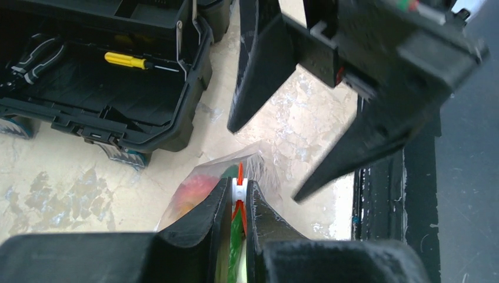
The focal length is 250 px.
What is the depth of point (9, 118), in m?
0.40
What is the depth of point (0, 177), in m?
0.43
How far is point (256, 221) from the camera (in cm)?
8.4
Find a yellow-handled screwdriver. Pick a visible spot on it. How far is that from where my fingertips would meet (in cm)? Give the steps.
Where the fingertips would meet: pixel (240, 184), depth ≈ 14.8 cm
Yellow-handled screwdriver: pixel (124, 59), depth ≈ 47.2 cm
Forward = object depth − fingertip depth = 47.2 − 14.8 = 32.4 cm
Right of the fingertips ≈ -23.3 cm
Down from the fingertips ≈ -18.0 cm
Distance = √(forward² + right² + down²) = √(32.4² + (-23.3)² + (-18.0)²) = 43.8 cm
